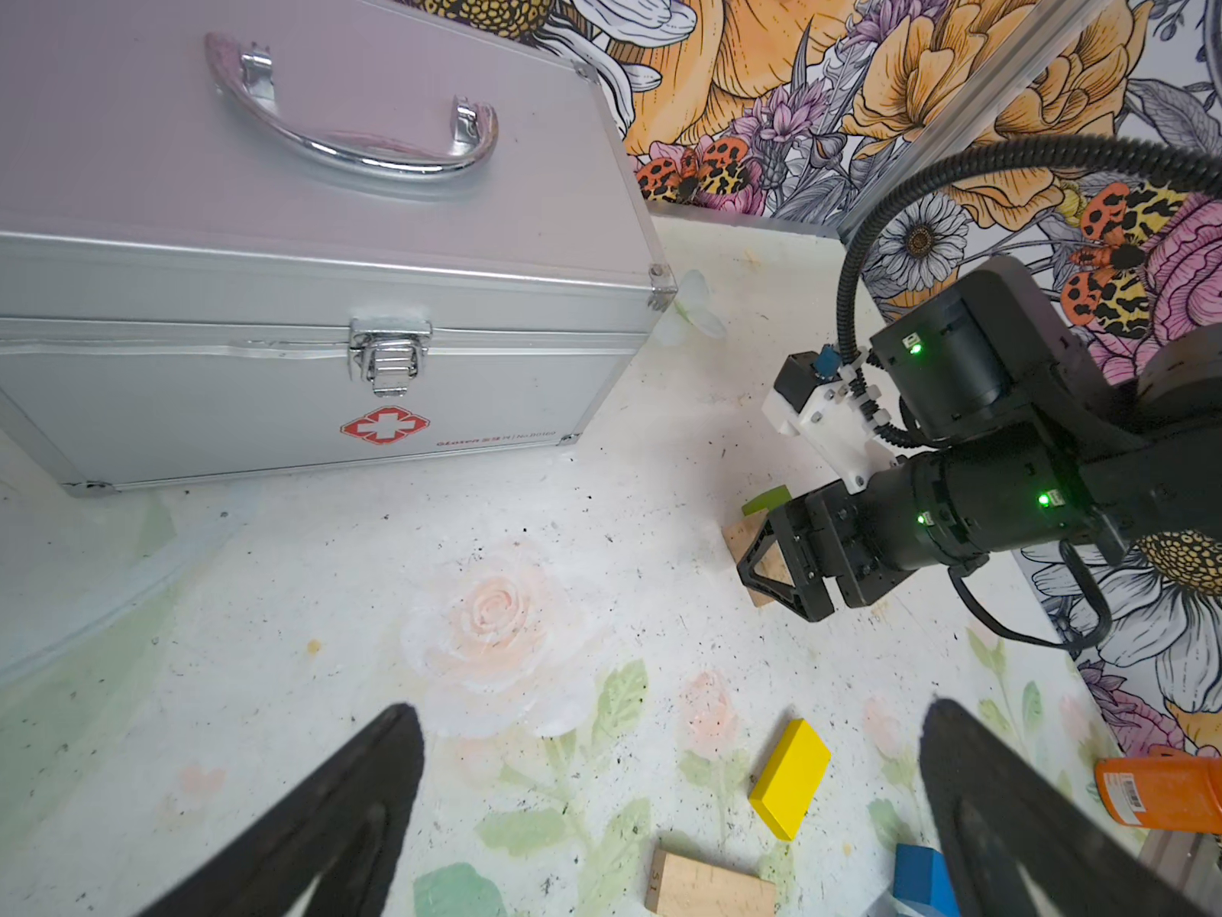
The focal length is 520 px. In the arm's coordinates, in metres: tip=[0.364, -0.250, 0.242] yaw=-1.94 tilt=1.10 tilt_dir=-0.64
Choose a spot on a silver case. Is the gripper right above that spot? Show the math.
Silver case: at (176, 262)
Going straight down, the gripper lands at: (464, 778)
Offset right in the picture ≈ -0.134 m
Offset up in the picture ≈ 0.122 m
Picture right, in the arm's axes = (cos(yaw), sin(yaw)) = (cos(-1.94), sin(-1.94)) = (-0.361, -0.933)
Picture up, in the arm's axes = (-sin(yaw), cos(yaw)) = (0.933, -0.361)
Move = offset right × picture right + offset up × picture up = -0.134 × (-0.361, -0.933) + 0.122 × (0.933, -0.361) = (0.162, 0.081) m
New position = tip + move = (0.364, -0.250) + (0.162, 0.081) = (0.526, -0.169) m
Length of the move = √(0.162² + 0.081²) = 0.181 m
Lined up (within 0.02 m)? 0.181 ≥ 0.02, so no
